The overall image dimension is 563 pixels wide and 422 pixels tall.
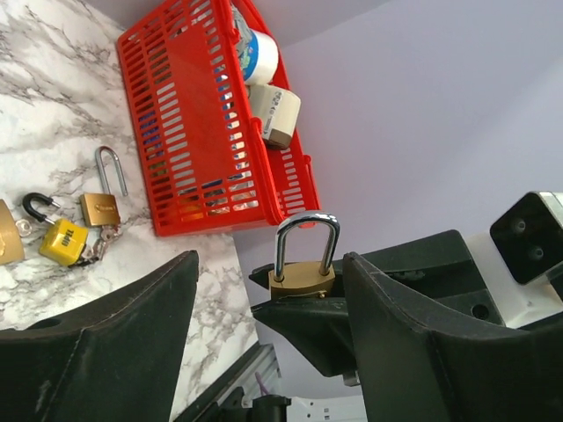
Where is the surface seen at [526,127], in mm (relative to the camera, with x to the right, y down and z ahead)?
(504, -183, 707)

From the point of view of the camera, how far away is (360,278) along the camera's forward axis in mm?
115

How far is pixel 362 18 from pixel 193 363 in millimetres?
842

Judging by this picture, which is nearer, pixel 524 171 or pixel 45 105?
pixel 45 105

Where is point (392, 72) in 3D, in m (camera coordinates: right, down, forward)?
(0.253, -0.332, 0.797)

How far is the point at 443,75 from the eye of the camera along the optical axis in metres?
0.760

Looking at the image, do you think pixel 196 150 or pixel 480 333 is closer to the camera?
pixel 480 333

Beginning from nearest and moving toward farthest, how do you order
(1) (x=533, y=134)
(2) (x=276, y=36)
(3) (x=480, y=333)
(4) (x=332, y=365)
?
(3) (x=480, y=333) → (4) (x=332, y=365) → (1) (x=533, y=134) → (2) (x=276, y=36)

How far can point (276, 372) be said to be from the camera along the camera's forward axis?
90.2cm

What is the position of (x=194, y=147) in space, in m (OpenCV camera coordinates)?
(-0.144, -0.110, 0.555)

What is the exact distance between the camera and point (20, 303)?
1.189ft

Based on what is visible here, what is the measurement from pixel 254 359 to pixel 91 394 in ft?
2.667

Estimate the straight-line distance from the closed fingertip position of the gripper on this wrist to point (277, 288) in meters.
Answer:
0.018

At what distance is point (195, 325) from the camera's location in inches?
25.18

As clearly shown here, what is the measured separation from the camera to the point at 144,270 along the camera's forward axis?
1.809 feet

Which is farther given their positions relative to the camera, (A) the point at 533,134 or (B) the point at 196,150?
(A) the point at 533,134

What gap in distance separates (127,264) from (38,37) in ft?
1.118

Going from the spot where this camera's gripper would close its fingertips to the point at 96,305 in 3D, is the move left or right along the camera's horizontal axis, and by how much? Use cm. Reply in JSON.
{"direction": "left", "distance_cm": 4.2}

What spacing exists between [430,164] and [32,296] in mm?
752

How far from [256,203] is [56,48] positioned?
0.369 meters

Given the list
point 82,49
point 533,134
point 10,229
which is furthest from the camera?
point 533,134

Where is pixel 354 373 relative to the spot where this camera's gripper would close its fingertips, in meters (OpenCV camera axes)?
(0.047, 0.073, 0.051)

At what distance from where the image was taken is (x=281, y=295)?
0.535 feet

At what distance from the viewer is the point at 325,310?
161 mm

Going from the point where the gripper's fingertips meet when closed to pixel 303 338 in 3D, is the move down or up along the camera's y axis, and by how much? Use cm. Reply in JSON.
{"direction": "down", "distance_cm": 4.5}

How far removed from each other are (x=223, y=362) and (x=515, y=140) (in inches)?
29.92

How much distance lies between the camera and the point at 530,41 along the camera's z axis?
70.5 centimetres
